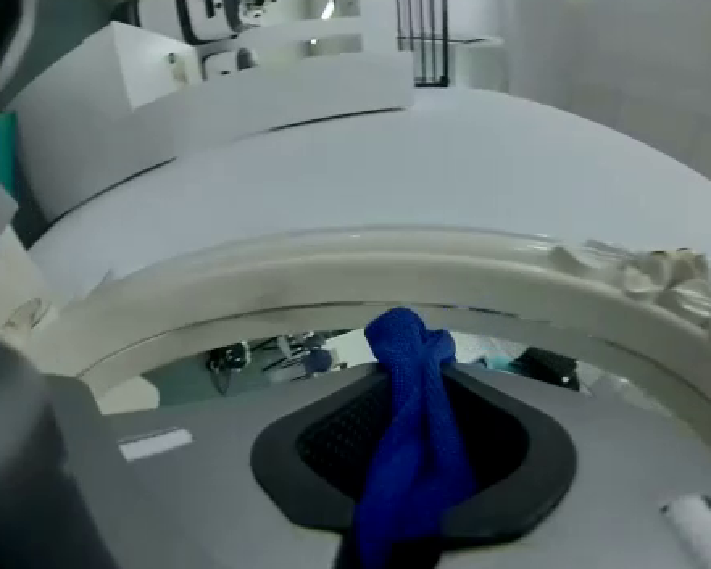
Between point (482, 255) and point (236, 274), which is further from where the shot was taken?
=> Comparing point (236, 274) with point (482, 255), the object at greater depth is point (236, 274).
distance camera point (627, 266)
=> The range from the camera to point (627, 266) is 8.6 cm.
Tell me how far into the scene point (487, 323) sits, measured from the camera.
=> Seen from the camera, point (487, 323) lies at a depth of 14.0 cm.
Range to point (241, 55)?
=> In this image, the depth of point (241, 55) is roughly 167.8 cm.
